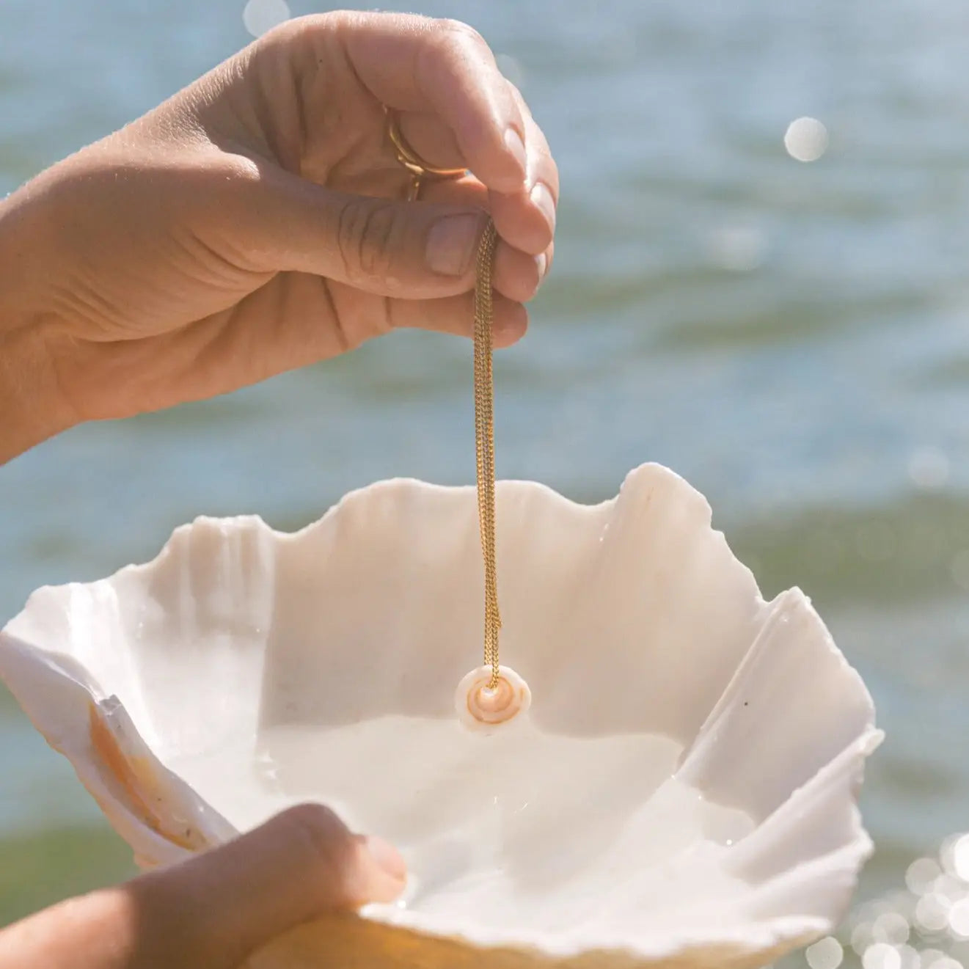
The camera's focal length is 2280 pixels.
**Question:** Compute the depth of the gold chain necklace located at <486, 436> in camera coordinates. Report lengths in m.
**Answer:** 0.494 m

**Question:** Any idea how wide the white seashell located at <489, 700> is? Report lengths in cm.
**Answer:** 1.7 cm

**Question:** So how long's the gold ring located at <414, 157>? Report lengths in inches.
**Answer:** 0.8 in

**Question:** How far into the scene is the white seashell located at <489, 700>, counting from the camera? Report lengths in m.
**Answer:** 0.493 m

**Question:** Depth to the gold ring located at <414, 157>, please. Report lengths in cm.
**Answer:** 54.1 cm

